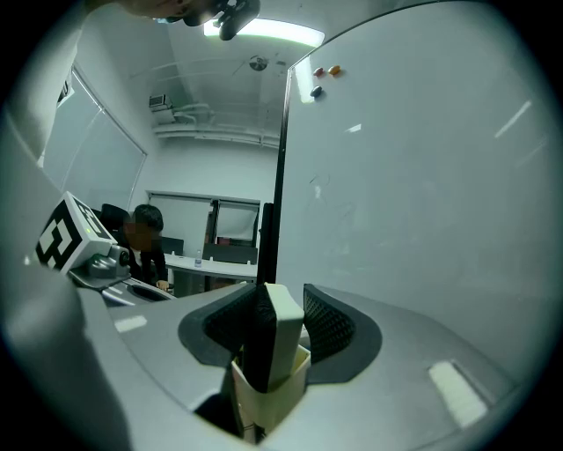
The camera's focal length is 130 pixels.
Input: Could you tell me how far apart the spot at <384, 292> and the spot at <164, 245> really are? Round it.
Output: about 249 centimetres
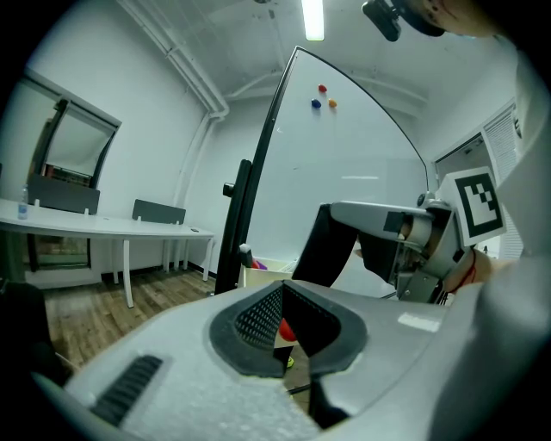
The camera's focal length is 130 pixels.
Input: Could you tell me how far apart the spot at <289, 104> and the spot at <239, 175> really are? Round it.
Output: about 22 centimetres
